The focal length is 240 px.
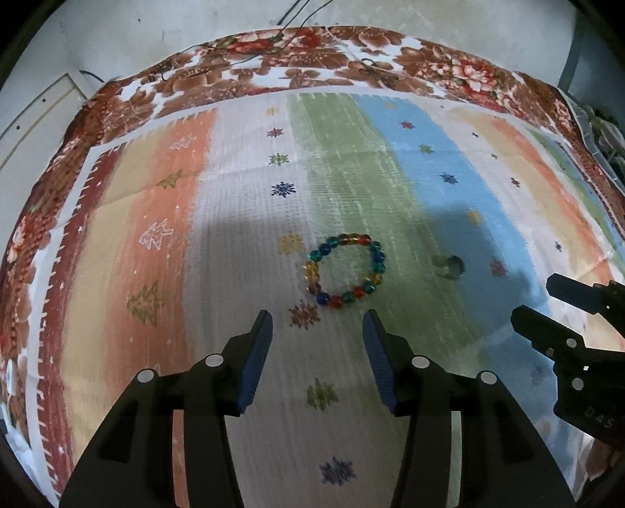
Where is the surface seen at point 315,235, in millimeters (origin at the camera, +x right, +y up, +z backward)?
(-1, 18, -200)

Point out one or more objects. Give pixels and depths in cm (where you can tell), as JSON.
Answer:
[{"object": "beaded bracelet", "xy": [345, 270]}, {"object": "striped cloth", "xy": [242, 219], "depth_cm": 20.6}]

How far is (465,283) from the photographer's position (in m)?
0.179

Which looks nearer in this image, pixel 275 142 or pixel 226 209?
pixel 226 209

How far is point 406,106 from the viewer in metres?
0.335

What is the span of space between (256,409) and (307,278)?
0.340 feet

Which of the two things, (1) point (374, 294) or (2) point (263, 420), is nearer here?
(2) point (263, 420)

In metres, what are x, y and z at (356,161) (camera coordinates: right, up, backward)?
(0.044, 0.106, -0.249)

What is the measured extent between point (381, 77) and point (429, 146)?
0.288m

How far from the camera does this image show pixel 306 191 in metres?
0.224

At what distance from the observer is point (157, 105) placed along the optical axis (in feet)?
1.176

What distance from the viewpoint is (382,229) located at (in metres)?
0.204

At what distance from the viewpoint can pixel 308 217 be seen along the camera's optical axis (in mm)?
209

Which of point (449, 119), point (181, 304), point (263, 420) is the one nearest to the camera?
point (263, 420)

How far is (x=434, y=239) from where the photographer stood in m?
0.201

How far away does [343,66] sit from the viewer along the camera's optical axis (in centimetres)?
43.0

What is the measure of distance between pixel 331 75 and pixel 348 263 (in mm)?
438

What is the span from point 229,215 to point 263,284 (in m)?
0.077
